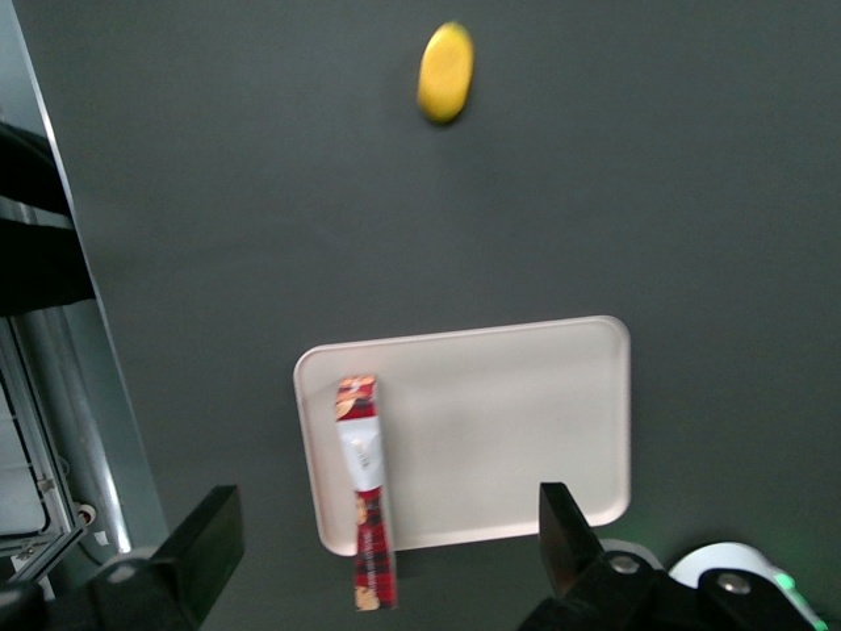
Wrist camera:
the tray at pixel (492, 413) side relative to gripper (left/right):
Right
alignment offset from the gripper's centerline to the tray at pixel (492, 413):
Right 9.3 cm and down 12.2 cm
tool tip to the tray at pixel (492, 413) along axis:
41.0 cm
